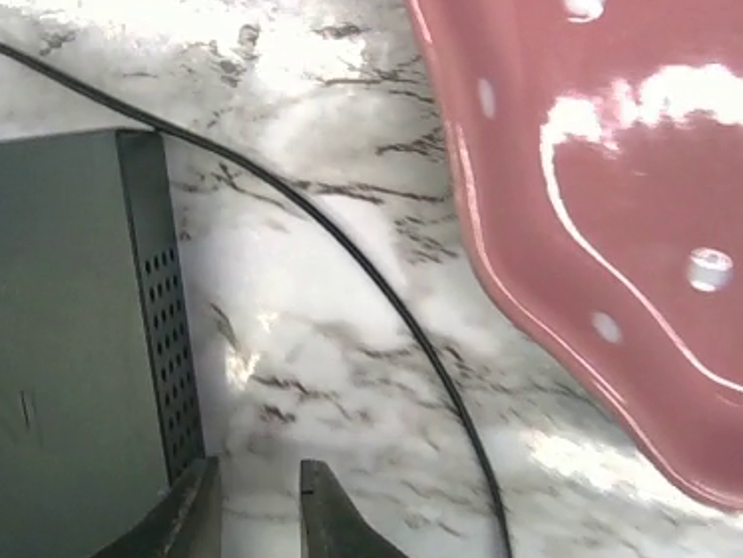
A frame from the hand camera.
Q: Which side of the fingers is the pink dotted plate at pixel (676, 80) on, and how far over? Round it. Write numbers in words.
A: Seven centimetres to the right
